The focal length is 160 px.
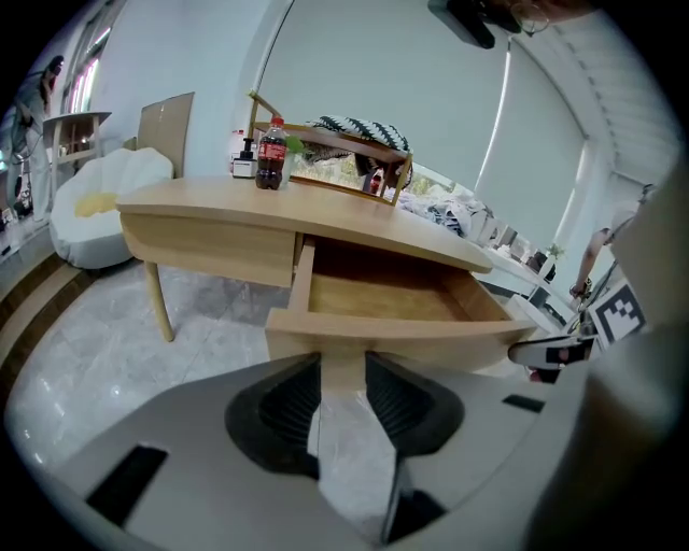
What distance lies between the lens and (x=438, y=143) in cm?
86.4

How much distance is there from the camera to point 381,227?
0.250m

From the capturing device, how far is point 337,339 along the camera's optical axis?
0.327 feet

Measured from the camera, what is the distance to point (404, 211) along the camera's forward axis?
60.8 centimetres

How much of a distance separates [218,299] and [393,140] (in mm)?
930

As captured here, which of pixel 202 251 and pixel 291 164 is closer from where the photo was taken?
pixel 202 251

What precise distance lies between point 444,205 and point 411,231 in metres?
1.132

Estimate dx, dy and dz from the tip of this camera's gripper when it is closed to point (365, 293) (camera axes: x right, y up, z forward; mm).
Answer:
(24, 23, 162)

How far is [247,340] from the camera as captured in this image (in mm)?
472

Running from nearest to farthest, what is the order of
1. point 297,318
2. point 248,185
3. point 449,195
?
point 297,318 < point 248,185 < point 449,195

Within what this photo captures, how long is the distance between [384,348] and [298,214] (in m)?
0.182

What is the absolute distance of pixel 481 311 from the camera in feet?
0.849

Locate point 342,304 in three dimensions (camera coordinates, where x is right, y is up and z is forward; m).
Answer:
(-0.006, -0.042, 0.238)

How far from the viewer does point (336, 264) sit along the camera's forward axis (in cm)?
32.5

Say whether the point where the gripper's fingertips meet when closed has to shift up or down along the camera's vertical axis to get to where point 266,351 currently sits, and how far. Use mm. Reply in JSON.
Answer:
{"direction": "down", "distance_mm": 190}

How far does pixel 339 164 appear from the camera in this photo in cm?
110.0

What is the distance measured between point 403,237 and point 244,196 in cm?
26.8

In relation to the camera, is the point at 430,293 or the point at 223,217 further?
the point at 430,293

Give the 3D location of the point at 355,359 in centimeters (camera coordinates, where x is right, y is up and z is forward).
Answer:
(0.6, -5.9, 10.7)

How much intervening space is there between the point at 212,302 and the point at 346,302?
0.612 m

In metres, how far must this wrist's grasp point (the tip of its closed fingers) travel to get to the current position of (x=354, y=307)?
0.128

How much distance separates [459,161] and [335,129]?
40.42 inches

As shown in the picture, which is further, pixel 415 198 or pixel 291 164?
pixel 415 198

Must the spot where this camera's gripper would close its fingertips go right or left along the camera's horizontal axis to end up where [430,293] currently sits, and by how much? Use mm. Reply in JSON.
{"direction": "right", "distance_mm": 168}

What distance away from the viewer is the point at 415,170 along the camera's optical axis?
1.160m

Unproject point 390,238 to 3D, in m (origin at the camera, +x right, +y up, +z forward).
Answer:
(0.058, 0.049, 0.210)

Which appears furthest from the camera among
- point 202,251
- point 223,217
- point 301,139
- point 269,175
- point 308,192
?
point 301,139
